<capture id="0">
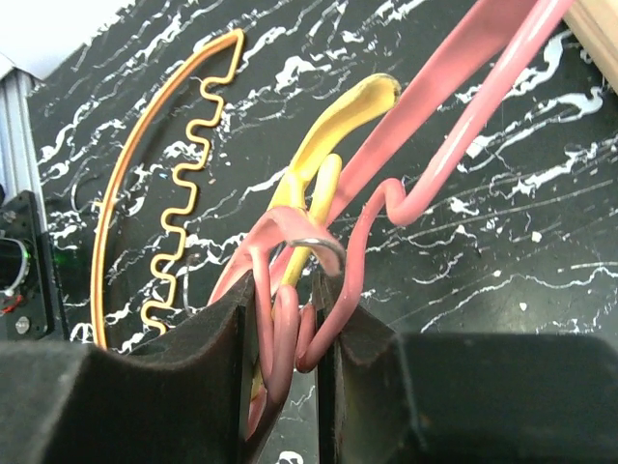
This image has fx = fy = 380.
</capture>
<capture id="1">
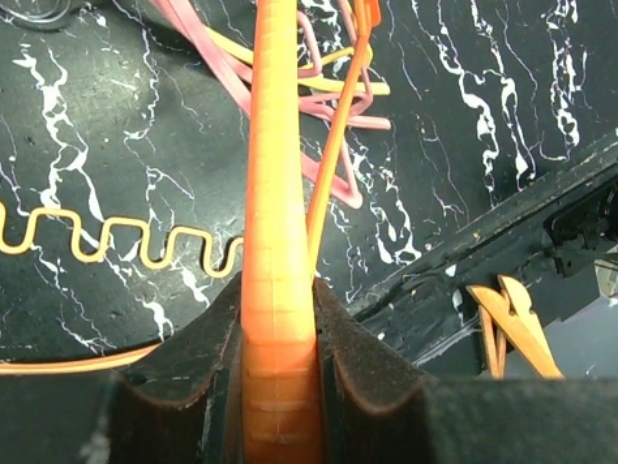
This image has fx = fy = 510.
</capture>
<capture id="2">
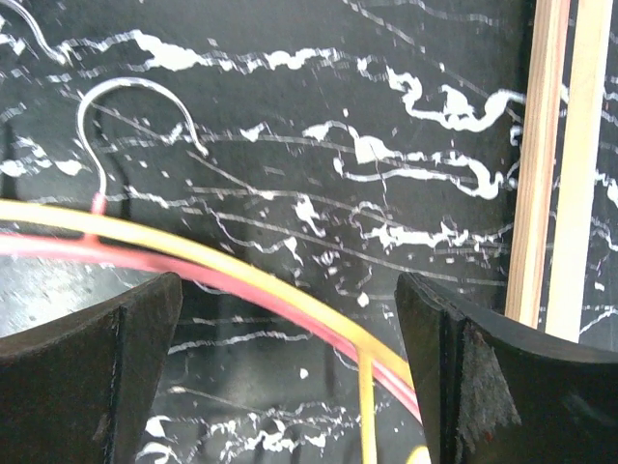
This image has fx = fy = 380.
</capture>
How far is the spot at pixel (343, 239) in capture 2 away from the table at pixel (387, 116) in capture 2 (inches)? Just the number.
2.8
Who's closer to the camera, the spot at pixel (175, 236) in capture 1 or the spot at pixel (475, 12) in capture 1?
spot at pixel (175, 236) in capture 1
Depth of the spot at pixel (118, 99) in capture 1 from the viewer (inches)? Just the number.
13.8
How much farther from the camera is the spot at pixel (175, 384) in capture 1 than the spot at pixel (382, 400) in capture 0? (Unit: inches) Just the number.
1.0
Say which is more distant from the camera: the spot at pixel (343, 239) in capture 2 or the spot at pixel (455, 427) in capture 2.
spot at pixel (343, 239) in capture 2
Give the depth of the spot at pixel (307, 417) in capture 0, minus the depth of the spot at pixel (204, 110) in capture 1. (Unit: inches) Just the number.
-3.2
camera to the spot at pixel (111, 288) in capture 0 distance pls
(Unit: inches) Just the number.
16.0
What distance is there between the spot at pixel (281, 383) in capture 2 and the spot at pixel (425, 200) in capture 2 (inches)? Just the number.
4.9
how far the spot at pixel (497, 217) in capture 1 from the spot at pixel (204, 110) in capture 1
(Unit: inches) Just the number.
12.1
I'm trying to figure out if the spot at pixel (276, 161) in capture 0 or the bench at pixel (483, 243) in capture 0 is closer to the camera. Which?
bench at pixel (483, 243) in capture 0
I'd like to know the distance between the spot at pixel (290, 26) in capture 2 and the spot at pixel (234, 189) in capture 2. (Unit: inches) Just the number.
3.5
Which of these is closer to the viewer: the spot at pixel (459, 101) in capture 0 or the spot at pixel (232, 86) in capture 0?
spot at pixel (459, 101) in capture 0
